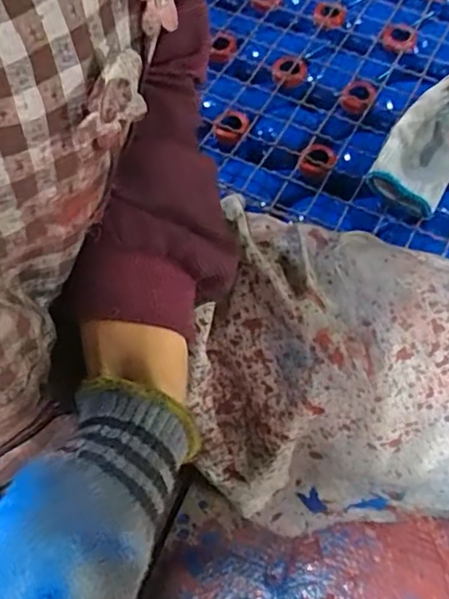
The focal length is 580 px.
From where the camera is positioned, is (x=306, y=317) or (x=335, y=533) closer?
(x=306, y=317)

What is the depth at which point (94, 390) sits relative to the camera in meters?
0.256

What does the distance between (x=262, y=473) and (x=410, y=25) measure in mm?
635

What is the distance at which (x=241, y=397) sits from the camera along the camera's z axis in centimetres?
40.3

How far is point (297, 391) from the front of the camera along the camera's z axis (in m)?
0.368

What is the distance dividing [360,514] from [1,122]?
41.4 centimetres

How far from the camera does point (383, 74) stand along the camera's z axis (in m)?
0.719

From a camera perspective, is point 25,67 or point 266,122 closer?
point 25,67

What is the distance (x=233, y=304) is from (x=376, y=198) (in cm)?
28.5

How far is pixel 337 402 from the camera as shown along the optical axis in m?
0.367

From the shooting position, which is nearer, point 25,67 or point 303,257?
point 25,67

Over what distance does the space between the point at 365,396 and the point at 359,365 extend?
0.023 metres

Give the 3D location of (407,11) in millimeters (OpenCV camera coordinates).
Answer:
(242, -380, 779)

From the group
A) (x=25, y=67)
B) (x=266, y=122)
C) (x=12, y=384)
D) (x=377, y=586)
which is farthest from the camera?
(x=266, y=122)

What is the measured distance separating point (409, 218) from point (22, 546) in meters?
0.510

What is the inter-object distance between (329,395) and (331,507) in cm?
16.0

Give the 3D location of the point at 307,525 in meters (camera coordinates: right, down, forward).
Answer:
(0.073, 0.200, 0.505)

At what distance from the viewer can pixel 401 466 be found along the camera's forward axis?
384mm

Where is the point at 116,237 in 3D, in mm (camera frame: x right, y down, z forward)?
(-52, -30, 287)

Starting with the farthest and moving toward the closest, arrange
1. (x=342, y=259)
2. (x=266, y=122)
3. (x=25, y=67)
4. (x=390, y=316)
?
(x=266, y=122) > (x=342, y=259) > (x=390, y=316) > (x=25, y=67)

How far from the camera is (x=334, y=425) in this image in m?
0.383

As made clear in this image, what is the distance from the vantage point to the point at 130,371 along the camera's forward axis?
0.260 meters

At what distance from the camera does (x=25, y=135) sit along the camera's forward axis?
199mm
